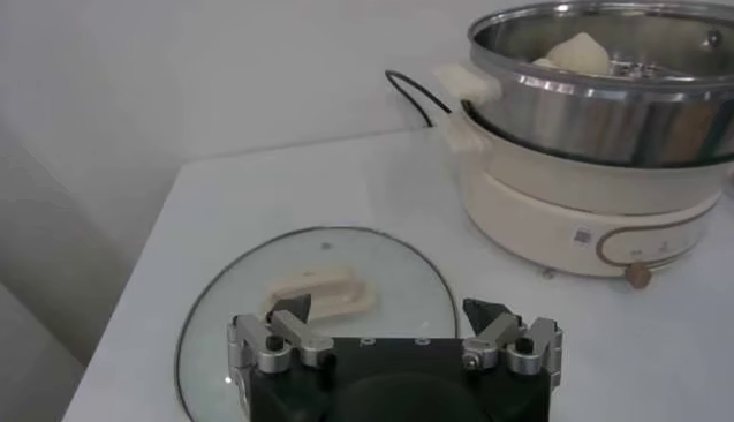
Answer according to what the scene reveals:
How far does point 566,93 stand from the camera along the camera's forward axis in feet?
1.018

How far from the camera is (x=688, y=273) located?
1.353 ft

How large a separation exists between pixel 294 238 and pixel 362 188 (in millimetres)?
141

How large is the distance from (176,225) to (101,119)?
0.235m

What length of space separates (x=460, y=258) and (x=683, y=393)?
0.227 m

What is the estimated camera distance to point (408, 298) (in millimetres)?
400

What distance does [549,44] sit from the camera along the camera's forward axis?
49.4cm

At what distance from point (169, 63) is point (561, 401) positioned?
65.2cm

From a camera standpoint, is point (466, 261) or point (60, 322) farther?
point (60, 322)

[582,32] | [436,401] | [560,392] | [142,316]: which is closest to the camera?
[436,401]

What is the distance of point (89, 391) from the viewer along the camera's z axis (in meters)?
0.342

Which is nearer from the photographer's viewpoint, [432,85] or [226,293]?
[226,293]

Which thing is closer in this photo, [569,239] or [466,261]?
[569,239]

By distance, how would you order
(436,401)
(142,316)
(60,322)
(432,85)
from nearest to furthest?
(436,401) < (142,316) < (432,85) < (60,322)

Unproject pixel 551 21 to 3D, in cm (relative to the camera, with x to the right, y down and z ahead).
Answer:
(23.4, -24.0, 48.2)

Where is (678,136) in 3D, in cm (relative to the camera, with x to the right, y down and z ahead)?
(24.7, -5.9, 30.0)

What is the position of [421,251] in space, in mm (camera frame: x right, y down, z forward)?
(66, 50, 462)

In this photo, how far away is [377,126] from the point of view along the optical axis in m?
0.697

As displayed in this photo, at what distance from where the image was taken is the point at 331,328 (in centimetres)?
37.4

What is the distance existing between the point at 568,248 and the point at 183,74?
58.3 cm

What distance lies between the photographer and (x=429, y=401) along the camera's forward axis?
0.386ft

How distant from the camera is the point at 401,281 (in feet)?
1.371

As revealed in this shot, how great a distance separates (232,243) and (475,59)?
361 mm
